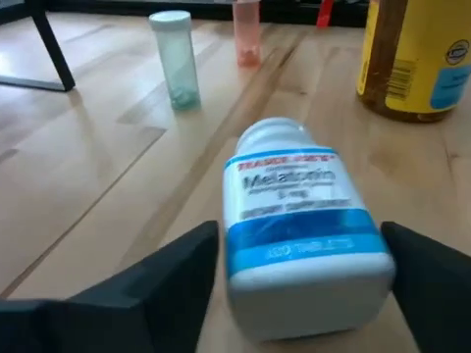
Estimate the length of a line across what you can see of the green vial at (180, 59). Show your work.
Real size ≈ 2.3 cm
Opposite edges: (161, 62), (194, 58)
Size in the image = sqrt((194 - 161)^2 + (62 - 58)^2) = 33 px
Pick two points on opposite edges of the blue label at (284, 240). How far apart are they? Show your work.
Real size ≈ 4.6 cm
Opposite edges: (227, 249), (375, 226)
Size in the image = sqrt((375 - 227)^2 + (249 - 226)^2) = 150 px
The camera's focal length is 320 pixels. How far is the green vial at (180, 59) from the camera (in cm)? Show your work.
Depth = focal length * real size / size in the image = 320 * 2.3 / 33 = 22.3 cm
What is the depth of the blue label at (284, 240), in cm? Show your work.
Depth = focal length * real size / size in the image = 320 * 4.6 / 150 = 9.8 cm
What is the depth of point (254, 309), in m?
0.091
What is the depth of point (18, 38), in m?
0.380
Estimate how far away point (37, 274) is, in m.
0.127
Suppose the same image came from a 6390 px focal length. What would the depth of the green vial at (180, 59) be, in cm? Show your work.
Depth = focal length * real size / size in the image = 6390 * 2.3 / 33 = 445.4 cm
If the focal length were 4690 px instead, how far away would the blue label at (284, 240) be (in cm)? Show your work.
Depth = focal length * real size / size in the image = 4690 * 4.6 / 150 = 143.8 cm
